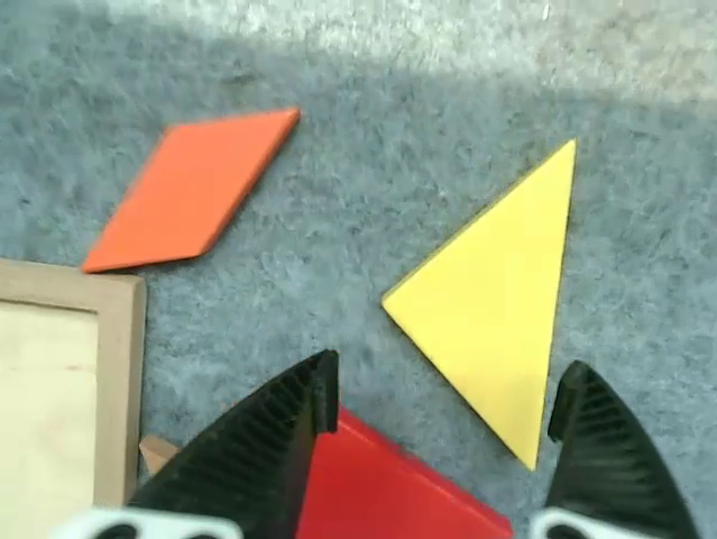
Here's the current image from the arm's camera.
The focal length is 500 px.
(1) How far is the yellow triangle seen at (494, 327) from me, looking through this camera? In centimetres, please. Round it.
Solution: 14 centimetres or so.
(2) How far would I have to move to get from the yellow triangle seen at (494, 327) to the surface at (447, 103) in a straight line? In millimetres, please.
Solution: 64 millimetres
